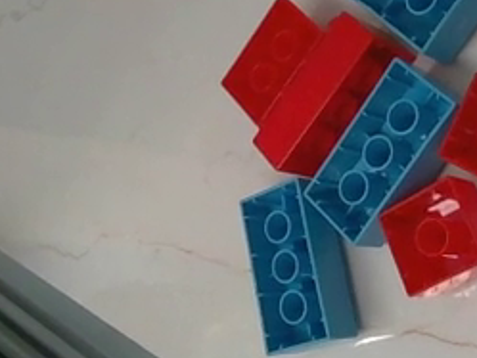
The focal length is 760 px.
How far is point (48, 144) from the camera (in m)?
0.441
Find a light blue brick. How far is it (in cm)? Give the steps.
Location: (386, 156)
Edge pixels: (337, 230), (436, 87)
Span in the image = sqrt((436 - 337)^2 + (230 - 87)^2) = 174 px
Actual span: about 6.4 cm
Depth = focal length * actual span / span in the image = 760 * 6.4 / 174 = 28.0 cm
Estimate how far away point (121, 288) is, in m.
0.385
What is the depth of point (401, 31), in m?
0.275
